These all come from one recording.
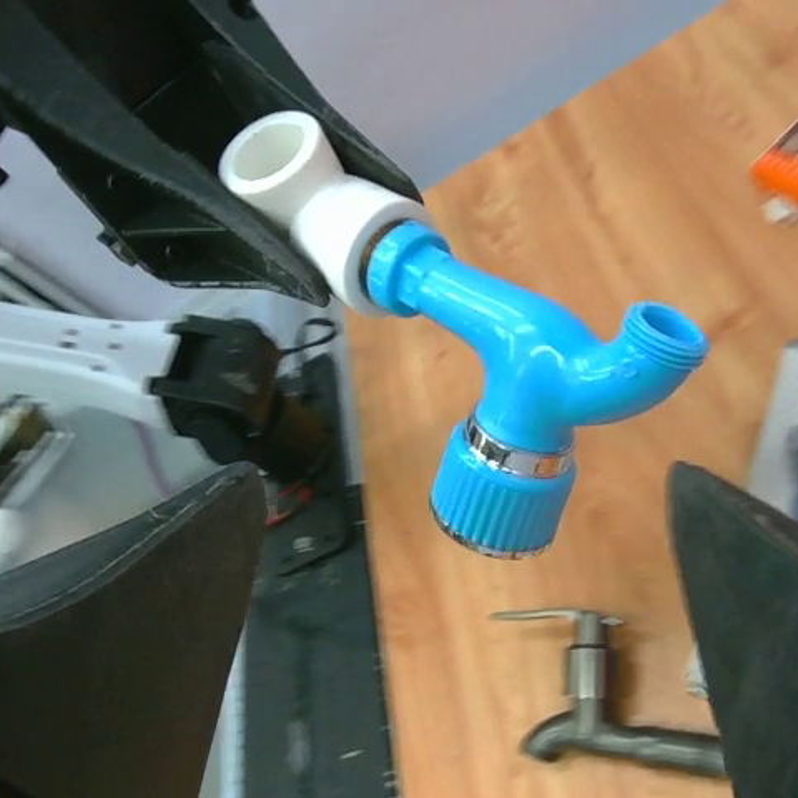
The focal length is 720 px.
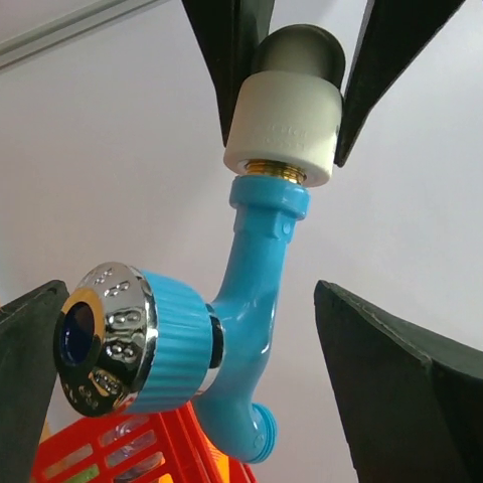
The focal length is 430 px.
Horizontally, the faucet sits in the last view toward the left.
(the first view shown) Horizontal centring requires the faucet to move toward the left.
